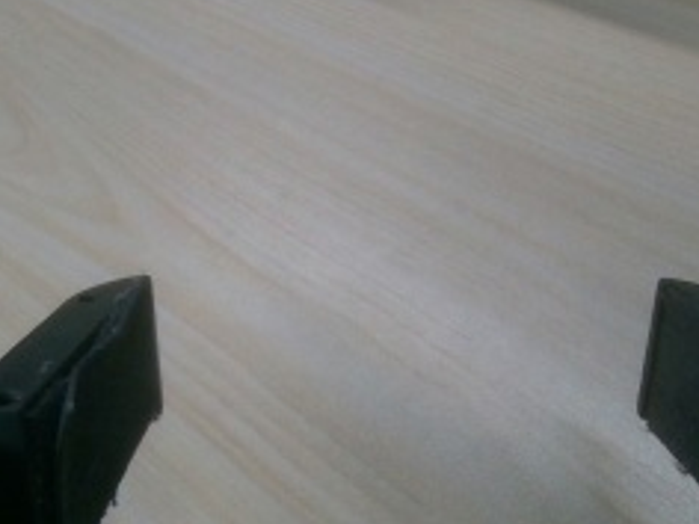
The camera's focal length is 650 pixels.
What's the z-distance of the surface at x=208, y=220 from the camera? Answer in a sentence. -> The range from the camera to the surface at x=208, y=220 is 16.9 cm.
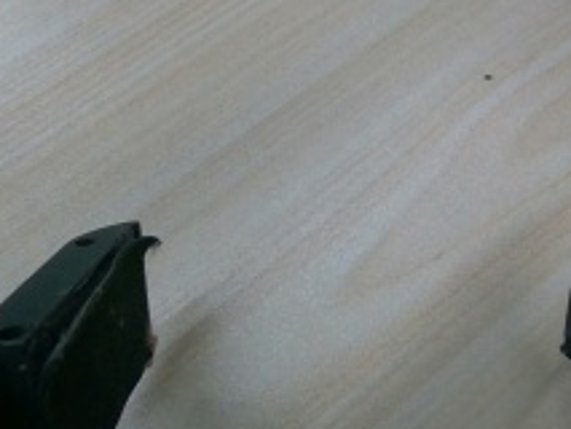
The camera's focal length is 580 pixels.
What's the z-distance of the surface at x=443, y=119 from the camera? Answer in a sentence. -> The range from the camera to the surface at x=443, y=119 is 13.4 cm.
